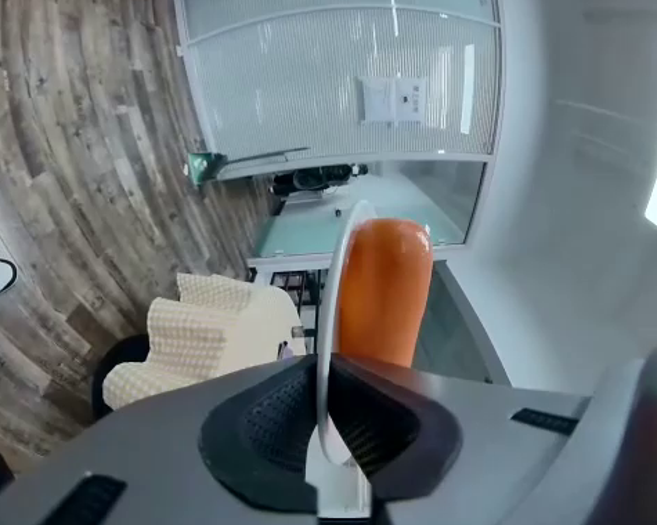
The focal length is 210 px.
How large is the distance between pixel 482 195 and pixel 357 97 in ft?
4.210

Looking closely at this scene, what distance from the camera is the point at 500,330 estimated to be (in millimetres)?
1260

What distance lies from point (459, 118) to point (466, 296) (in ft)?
4.575

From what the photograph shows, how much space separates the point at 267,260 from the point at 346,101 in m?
1.511

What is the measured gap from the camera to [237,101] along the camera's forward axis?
111.6 cm

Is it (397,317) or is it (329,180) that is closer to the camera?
(397,317)

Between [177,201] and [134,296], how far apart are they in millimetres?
604

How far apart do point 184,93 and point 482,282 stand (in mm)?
2765

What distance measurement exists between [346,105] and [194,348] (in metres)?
1.492

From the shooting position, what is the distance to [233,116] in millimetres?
1179

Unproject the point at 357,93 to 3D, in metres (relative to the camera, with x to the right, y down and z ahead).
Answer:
(0.191, -1.090, 1.104)

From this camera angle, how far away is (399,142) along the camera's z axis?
1.306m

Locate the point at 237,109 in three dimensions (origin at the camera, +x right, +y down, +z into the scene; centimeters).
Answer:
(-62.4, -103.9, 115.0)

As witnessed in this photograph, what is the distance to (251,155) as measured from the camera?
136.3 cm

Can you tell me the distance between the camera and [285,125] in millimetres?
1235

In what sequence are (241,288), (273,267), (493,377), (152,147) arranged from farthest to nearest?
1. (273,267)
2. (493,377)
3. (152,147)
4. (241,288)

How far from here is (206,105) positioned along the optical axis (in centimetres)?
111.0

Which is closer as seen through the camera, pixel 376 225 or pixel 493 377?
pixel 376 225

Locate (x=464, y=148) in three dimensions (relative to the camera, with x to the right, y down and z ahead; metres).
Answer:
(1.030, -0.853, 1.290)

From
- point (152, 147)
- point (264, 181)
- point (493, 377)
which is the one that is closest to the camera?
point (152, 147)

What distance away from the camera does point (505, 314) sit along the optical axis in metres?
1.356

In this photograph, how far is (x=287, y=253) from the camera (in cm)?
200.6

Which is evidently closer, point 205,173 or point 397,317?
point 397,317
